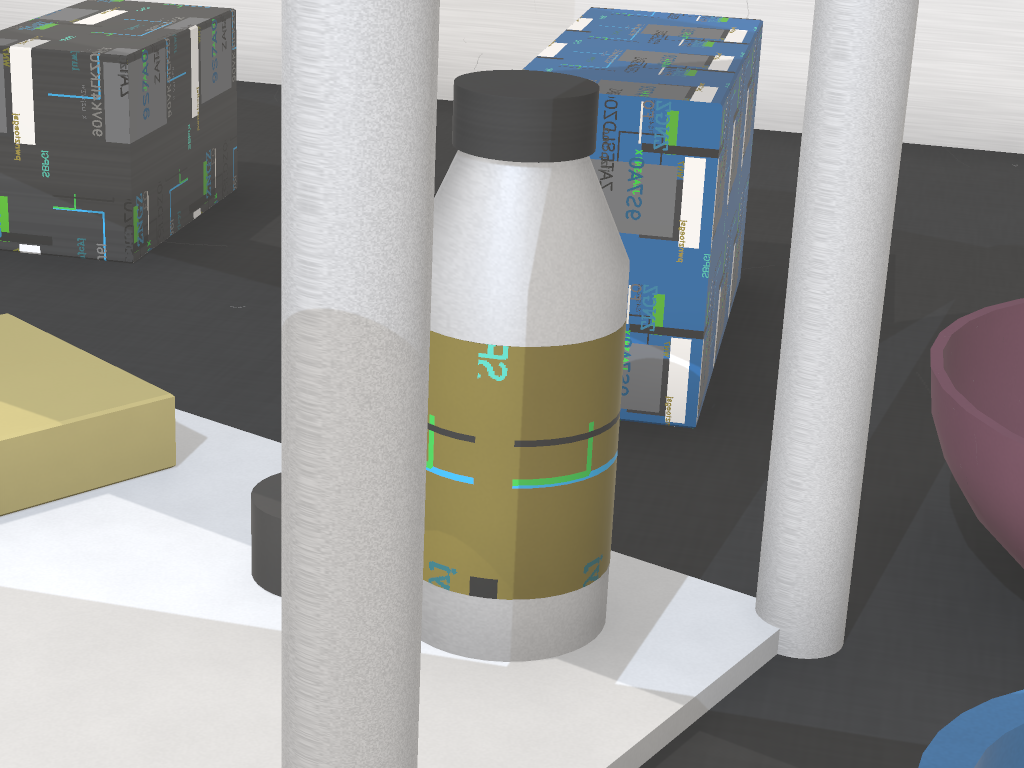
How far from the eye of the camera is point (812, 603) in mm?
416

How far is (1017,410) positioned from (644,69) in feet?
0.511

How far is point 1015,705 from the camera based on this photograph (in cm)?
30.8

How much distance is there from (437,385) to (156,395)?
0.125 metres

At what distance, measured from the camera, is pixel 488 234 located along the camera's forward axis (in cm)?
37.3

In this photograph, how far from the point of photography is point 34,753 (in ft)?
1.174

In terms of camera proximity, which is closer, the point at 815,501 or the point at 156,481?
the point at 815,501

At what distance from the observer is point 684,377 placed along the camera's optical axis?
0.547 meters

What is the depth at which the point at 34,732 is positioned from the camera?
0.365 meters

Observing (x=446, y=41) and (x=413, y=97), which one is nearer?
(x=413, y=97)

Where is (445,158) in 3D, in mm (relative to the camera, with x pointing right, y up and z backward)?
(-31, 106, -865)

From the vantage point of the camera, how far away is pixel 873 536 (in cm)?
48.5

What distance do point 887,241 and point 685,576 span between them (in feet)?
0.327

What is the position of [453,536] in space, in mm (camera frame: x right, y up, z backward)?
(-12, -32, -393)

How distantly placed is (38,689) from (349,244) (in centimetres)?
17.4

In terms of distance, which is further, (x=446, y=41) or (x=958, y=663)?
(x=446, y=41)

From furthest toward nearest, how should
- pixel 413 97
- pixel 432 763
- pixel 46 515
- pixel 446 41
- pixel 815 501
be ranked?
1. pixel 446 41
2. pixel 46 515
3. pixel 815 501
4. pixel 432 763
5. pixel 413 97

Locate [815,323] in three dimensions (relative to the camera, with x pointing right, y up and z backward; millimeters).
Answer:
(65, 13, -395)

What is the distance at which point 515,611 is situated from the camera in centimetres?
39.6

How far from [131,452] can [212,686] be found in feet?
0.366

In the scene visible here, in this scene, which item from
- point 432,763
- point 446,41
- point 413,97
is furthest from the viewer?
point 446,41

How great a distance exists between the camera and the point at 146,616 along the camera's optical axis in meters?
0.412

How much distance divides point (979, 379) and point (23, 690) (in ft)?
0.835
